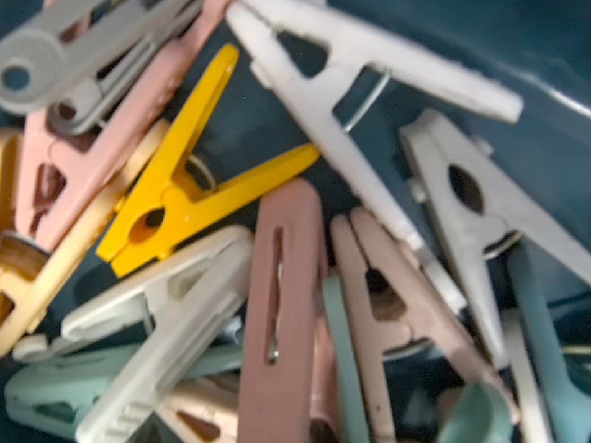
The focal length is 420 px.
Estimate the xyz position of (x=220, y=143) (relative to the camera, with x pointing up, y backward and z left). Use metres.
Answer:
(0.018, -0.099, 0.019)

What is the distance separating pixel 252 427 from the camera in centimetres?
8.2

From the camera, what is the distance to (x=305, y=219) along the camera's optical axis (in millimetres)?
89

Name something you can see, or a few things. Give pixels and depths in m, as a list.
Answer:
- dusty pink clothespin (279, 347): 0.085 m

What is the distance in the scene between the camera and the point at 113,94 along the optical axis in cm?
8.5

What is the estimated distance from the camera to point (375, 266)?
9.5 centimetres

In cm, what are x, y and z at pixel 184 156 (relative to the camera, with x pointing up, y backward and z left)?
(1.4, -9.2, 2.6)

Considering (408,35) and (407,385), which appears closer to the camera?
(408,35)

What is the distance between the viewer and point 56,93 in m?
0.07

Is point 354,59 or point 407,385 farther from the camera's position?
point 407,385

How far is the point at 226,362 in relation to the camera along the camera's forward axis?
0.341 feet

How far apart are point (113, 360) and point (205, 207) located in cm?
5.0

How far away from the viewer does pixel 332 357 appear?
0.09 metres

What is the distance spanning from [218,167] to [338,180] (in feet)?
0.09

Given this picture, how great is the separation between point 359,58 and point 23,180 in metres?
0.08

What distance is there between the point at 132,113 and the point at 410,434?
10.5 cm

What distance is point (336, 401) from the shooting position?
9.4 centimetres
